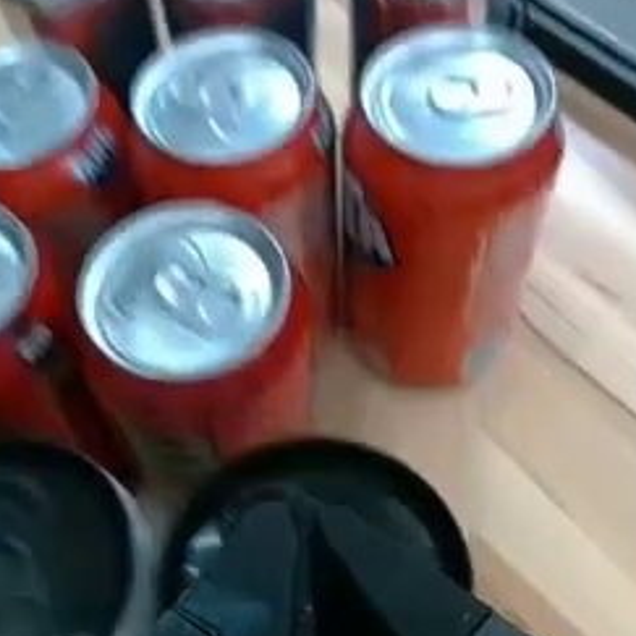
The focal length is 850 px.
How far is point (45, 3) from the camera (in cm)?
27.2
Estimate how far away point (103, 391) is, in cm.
22.1
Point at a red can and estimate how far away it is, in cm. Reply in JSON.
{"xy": [231, 145], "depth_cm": 24.2}
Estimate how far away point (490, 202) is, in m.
0.235
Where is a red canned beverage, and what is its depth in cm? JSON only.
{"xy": [192, 294], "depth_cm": 21.7}
